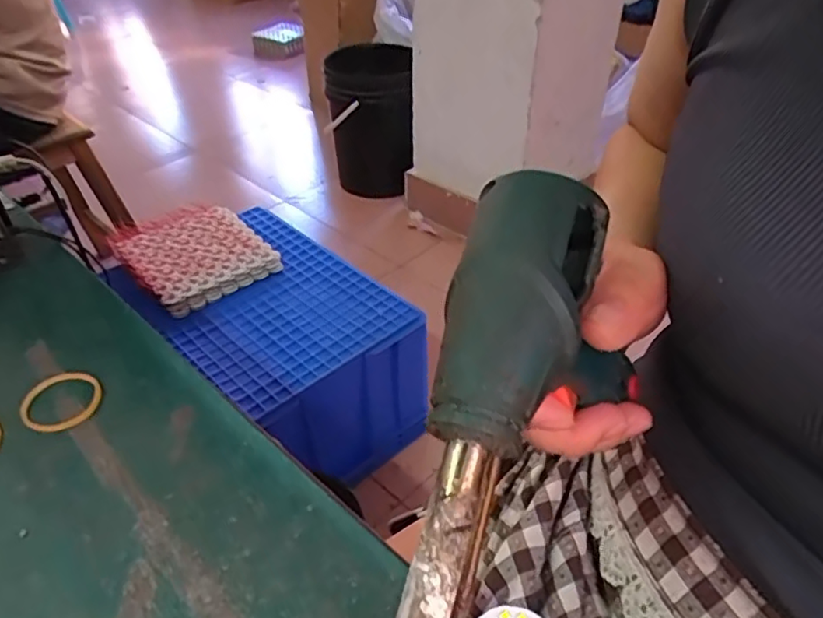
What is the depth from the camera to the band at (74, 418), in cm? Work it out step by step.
Opposite edges: (22, 421), (101, 382)
Physical size across the line of sight ≈ 3.8 cm
Size in the image = √((101 - 22)² + (421 - 382)²) = 88 px
Focal length ≈ 610 px
Distance = focal length × physical size / size in the image = 610 × 3.8 / 88 = 26.3 cm
